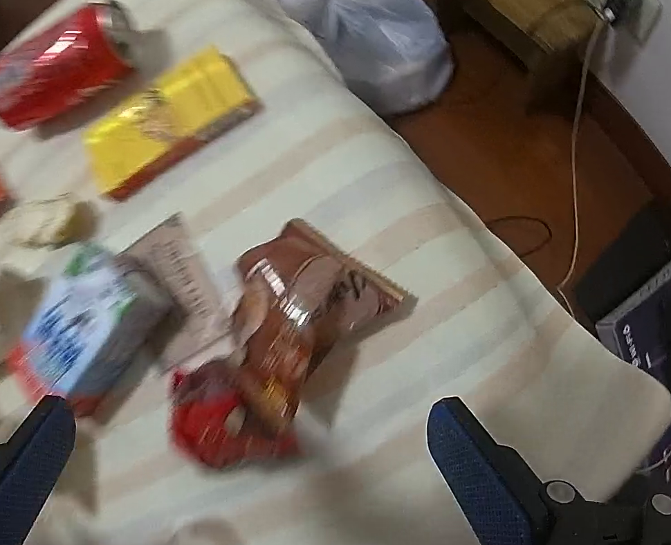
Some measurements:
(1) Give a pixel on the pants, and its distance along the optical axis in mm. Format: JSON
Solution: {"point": null, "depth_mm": null}
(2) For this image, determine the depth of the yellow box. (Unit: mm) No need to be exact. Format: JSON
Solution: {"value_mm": 216}
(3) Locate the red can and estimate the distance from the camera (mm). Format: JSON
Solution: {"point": [64, 68], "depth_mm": 204}
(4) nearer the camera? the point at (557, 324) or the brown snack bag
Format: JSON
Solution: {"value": "brown snack bag"}
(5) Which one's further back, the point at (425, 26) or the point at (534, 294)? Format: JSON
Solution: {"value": "point at (425, 26)"}
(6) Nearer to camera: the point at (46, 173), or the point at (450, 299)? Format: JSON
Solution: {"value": "point at (450, 299)"}
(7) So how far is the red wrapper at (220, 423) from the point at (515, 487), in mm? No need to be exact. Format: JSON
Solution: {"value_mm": 107}
